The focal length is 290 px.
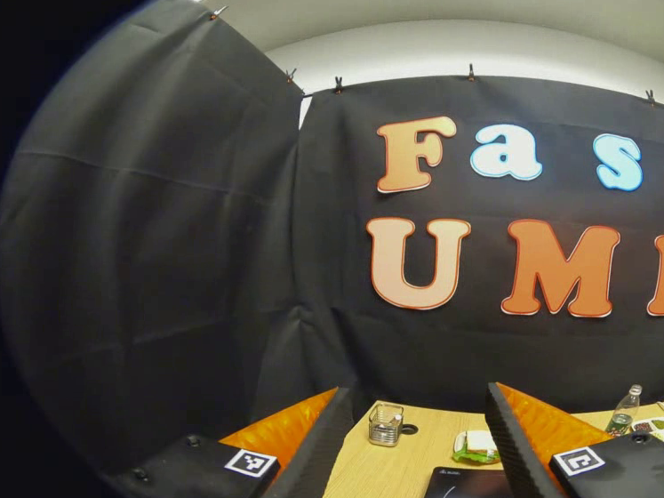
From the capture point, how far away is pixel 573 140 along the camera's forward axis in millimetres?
567

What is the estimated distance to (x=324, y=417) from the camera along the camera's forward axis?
0.352ft

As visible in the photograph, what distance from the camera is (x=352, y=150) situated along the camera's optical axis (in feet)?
3.107

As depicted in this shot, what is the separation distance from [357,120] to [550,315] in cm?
97.6

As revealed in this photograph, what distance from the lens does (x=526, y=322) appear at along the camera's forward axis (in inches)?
24.63

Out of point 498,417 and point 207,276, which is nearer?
point 498,417

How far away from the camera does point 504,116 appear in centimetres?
69.0

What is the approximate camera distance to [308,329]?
36.86 inches

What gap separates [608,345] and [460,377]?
1.591 ft

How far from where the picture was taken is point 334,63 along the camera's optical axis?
996 mm

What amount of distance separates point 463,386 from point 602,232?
26.82 inches

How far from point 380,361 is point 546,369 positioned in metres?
0.540

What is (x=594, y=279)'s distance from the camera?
1.719 feet

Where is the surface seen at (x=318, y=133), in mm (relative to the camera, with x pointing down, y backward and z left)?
(-480, -986, 75)

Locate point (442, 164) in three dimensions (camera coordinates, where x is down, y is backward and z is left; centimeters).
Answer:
(-29.7, -78.4, -31.9)

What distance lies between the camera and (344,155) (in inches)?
38.02

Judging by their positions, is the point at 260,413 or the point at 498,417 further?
the point at 260,413

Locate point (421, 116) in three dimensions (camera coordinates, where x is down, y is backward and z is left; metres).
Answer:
(-0.516, -0.830, -0.267)

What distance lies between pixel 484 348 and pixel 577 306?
1.023 ft

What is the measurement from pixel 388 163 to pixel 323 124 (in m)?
0.335
